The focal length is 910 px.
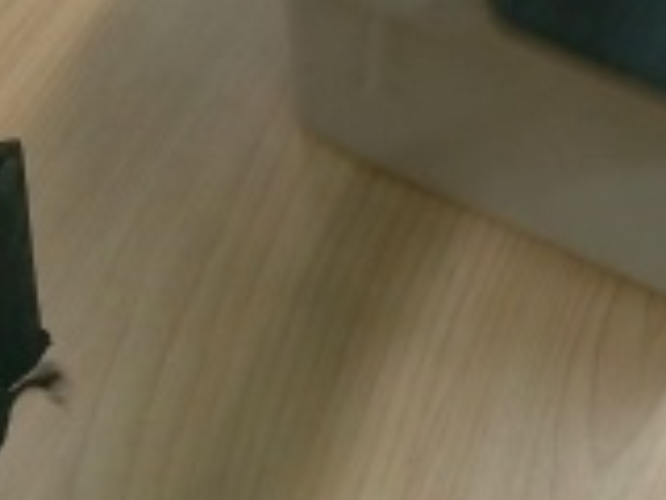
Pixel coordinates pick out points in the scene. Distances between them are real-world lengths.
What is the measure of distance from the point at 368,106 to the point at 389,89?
16 mm

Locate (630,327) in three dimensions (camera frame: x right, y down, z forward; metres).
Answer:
(0.084, 0.021, 0.259)

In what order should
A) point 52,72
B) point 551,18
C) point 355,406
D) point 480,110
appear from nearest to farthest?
point 551,18, point 480,110, point 355,406, point 52,72

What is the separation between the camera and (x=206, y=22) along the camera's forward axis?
0.922 ft

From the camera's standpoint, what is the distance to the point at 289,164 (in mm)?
270

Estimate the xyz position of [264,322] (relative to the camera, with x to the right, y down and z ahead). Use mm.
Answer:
(-19, 20, 257)

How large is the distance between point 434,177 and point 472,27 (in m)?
0.111

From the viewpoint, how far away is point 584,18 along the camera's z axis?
0.120 meters

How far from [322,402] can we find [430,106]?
89 mm

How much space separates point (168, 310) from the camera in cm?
25.8

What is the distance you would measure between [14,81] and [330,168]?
0.101 m

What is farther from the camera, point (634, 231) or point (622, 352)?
point (622, 352)

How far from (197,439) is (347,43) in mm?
115

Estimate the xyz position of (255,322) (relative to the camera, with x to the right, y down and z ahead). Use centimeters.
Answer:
(-2.2, 2.0, 25.7)

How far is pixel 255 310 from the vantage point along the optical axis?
10.17 inches

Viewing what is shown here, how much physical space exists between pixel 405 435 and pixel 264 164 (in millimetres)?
87

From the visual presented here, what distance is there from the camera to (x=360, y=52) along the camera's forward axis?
8.04 inches

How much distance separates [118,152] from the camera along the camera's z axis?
0.269 meters

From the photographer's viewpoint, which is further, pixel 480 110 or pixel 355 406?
pixel 355 406

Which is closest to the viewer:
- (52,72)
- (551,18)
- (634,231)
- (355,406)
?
(551,18)

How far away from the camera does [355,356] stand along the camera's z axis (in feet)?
0.839

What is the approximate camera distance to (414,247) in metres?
0.264
